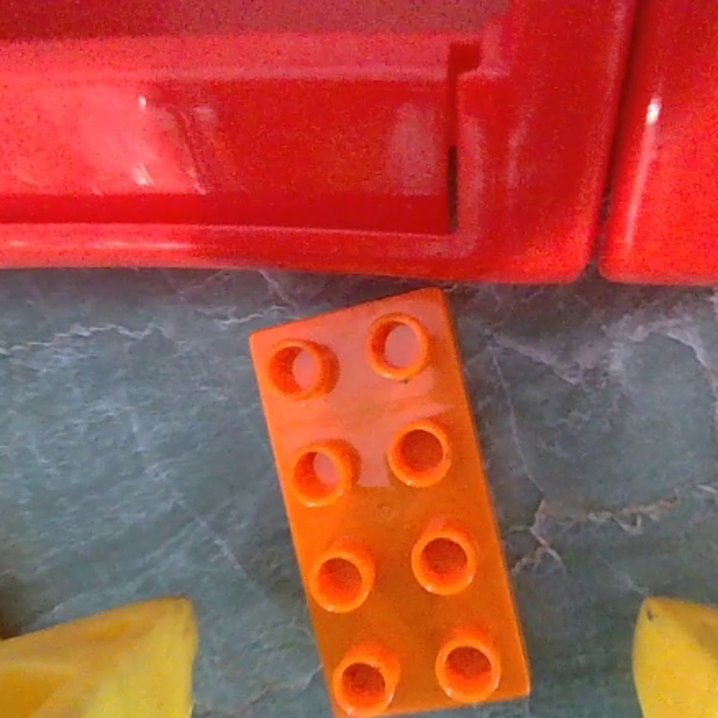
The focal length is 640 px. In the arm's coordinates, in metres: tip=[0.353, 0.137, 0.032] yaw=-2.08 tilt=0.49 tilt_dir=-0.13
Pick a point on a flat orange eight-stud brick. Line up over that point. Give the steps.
Flat orange eight-stud brick: pixel (384, 510)
Spot straight below the gripper: (422, 619)
Offset right in the image: about -0.006 m
Offset up in the image: about 0.016 m
Image right, in the arm's axes = (cos(yaw), sin(yaw)) = (cos(-2.08), sin(-2.08)) = (-0.487, -0.873)
Image up, in the arm's axes = (-sin(yaw), cos(yaw)) = (0.873, -0.487)
Move = offset right * image right + offset up * image up = -0.006 * (-0.487, -0.873) + 0.016 * (0.873, -0.487) = (0.017, -0.003) m
Target = tip + move = (0.353, 0.137) + (0.017, -0.003) = (0.370, 0.134) m
Length of the move = sqrt(0.017^2 + (-0.003)^2) = 0.017 m
Already lined up (within 0.02 m)? 0.017 < 0.02, so yes
